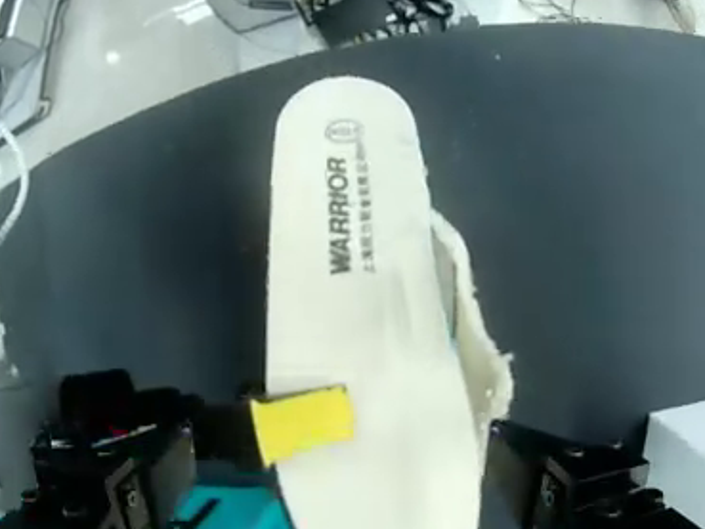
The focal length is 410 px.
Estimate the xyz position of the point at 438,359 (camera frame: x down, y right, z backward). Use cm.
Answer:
(3.7, 3.4, -15.3)

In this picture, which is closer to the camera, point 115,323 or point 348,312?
point 348,312

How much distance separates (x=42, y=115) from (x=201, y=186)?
1.609 m

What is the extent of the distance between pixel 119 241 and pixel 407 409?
0.350 metres

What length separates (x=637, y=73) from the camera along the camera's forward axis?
0.280 meters

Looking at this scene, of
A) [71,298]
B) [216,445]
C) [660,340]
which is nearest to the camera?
[216,445]

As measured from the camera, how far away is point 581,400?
29.8cm

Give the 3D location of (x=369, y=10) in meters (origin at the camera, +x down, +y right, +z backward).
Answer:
(-0.683, 0.051, -0.930)

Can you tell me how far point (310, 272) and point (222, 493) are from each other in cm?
30.7

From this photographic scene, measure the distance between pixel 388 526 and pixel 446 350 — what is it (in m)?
0.079

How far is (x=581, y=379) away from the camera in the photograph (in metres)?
0.298

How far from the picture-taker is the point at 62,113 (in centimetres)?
126.4

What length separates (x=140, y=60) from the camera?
1191 mm

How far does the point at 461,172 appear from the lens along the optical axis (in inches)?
12.27

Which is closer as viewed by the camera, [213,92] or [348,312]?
[348,312]

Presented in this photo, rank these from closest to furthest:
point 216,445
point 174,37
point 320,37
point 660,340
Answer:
1. point 216,445
2. point 660,340
3. point 320,37
4. point 174,37

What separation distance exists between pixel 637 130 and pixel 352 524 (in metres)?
0.371

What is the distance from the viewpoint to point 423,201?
16.7cm

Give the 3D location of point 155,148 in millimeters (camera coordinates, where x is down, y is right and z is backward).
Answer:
(-119, -195, -359)

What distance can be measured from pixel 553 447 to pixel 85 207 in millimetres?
469

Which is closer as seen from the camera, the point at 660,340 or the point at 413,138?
the point at 413,138

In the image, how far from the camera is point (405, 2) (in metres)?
0.929

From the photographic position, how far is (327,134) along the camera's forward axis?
176mm
